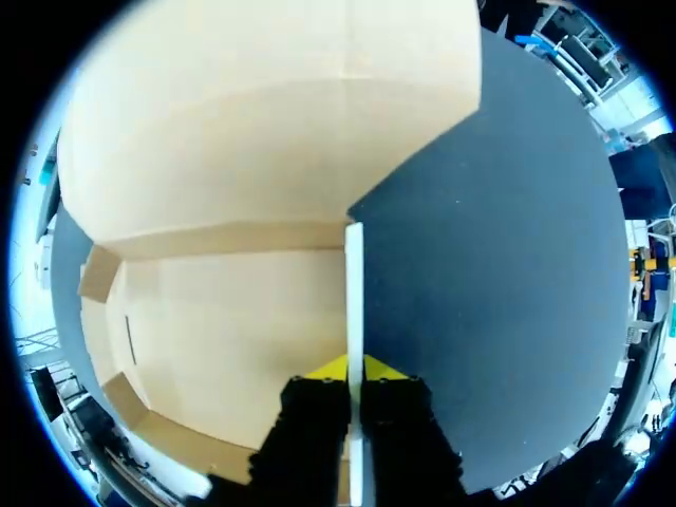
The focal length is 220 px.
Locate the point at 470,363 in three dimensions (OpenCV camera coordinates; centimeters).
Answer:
(7.6, 6.0, 12.0)

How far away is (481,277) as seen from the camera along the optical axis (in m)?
0.122

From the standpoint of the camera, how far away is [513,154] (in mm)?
128

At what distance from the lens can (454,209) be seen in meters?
0.124

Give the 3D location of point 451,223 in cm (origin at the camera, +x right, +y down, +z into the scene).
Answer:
(6.0, -2.9, 12.4)

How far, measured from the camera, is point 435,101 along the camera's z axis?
0.421 feet

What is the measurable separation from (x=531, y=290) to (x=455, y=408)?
100 mm

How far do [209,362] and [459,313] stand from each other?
0.164 m

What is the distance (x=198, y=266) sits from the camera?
0.119m

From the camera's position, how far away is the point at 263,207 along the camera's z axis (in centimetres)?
12.5

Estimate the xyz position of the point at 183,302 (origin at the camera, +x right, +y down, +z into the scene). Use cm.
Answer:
(-11.5, 2.1, 11.6)

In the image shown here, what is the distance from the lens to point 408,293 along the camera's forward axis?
0.121 meters

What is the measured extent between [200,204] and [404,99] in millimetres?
168

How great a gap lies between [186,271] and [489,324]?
203mm

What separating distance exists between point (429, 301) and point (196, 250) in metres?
0.149

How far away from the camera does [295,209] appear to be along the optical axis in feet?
0.413

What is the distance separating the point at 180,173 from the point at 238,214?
0.247ft

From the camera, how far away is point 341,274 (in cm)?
12.0
